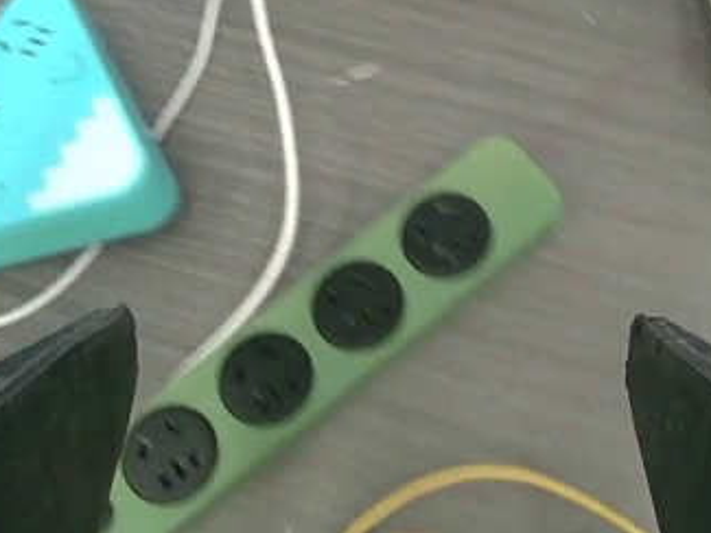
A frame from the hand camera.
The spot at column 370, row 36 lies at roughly 40.2 cm from the camera.
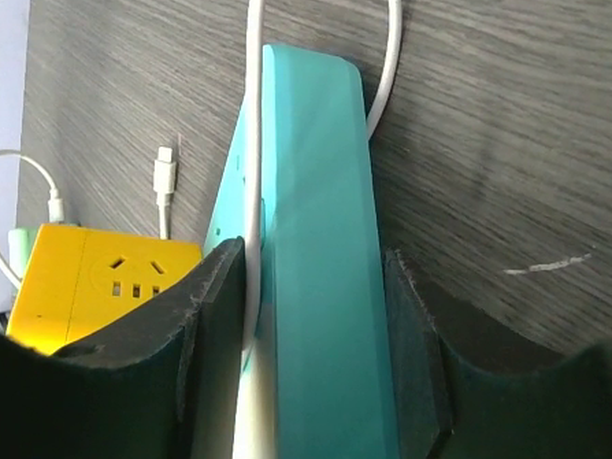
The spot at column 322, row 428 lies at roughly 11.6 cm from the camera.
